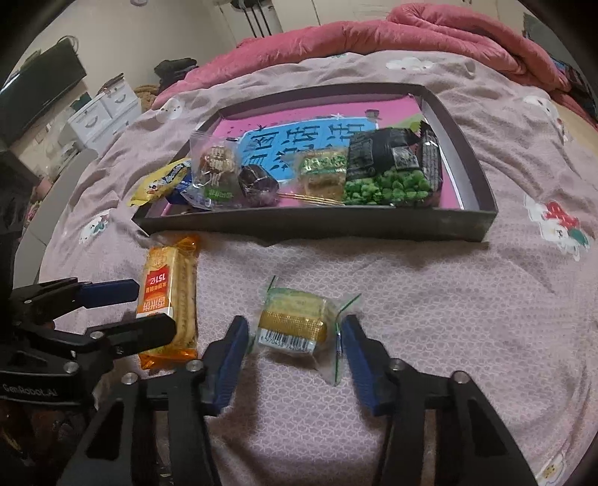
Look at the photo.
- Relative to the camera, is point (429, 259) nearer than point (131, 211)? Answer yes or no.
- yes
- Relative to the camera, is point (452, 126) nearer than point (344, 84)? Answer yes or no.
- yes
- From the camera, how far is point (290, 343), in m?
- Depth: 0.105 meters.
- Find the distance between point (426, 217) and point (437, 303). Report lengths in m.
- They're about 0.048 meters apart.
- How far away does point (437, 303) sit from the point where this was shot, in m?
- Point (437, 303) sits about 0.107 meters away.
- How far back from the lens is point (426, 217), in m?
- I'd say 0.110 meters.
